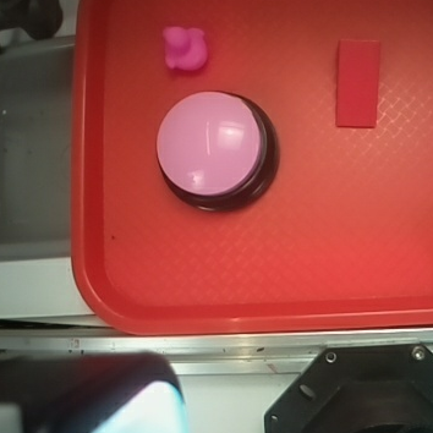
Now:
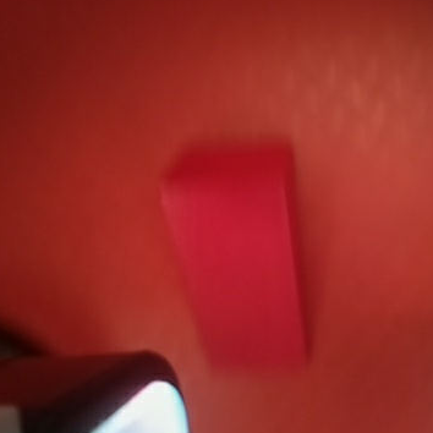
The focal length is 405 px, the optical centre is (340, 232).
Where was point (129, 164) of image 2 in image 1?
[325, 56]
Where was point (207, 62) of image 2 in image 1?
[359, 27]
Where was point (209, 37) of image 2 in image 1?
[361, 19]
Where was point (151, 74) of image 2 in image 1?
[338, 28]
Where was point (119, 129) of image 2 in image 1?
[323, 44]
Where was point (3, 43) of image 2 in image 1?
[284, 9]
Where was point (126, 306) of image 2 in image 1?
[314, 106]
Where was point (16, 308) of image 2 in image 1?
[265, 103]
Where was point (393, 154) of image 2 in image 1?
[421, 63]
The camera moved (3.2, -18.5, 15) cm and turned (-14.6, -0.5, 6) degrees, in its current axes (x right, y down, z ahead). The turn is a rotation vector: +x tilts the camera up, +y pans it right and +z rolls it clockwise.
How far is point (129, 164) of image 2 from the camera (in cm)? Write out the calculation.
In image 1: (325, 56)
Lens distortion: too large to triangulate
Depth by eye ≈ 11.1 cm
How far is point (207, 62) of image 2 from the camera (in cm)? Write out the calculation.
In image 1: (359, 27)
Lens distortion: small
Without the rotation = (359, 27) rotated by (14.6, 0.5, -6) degrees = (335, -127)
Parallax in y = -127 - 62 = -189 px
Pixels from centre = -127 - 232 = -359 px
Depth = (focal length · move down - pixels from centre · move ahead) / parallax = (405 · (-18.5) - (-359) · 15) / (-189) = (-7492.5 - (-5385)) / (-189) = -2107.5 / (-189) = 11.2 cm
